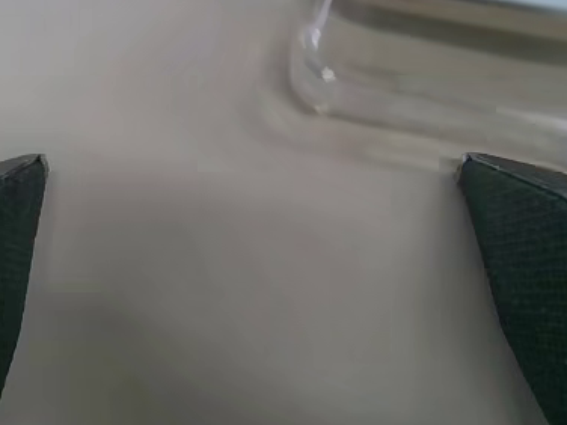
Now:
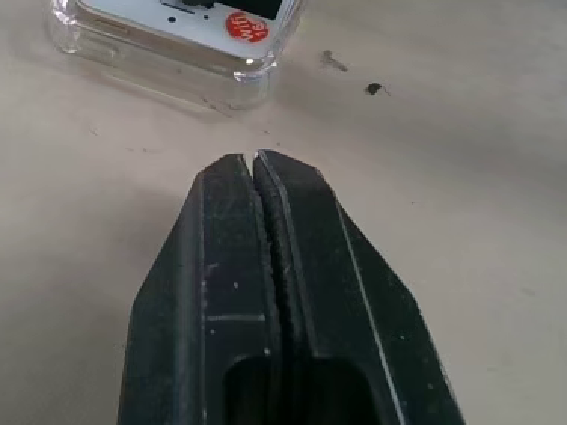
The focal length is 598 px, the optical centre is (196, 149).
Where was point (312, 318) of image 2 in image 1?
on the gripper
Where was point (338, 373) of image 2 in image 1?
on the gripper
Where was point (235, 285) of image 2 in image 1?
on the gripper
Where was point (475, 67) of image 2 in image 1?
out of view
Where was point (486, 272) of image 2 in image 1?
out of view
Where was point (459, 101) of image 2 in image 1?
out of view
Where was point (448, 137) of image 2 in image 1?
out of view
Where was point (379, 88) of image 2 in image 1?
out of view
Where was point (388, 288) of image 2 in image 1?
on the gripper
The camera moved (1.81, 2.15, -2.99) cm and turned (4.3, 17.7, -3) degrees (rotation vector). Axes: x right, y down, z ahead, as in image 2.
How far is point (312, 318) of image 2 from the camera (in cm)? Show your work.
In image 1: it moves with the camera, so can't triangulate
Estimated depth ≈ 6.0 cm
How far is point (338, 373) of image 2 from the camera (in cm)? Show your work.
In image 1: it moves with the camera, so can't triangulate
Estimated depth ≈ 5.7 cm
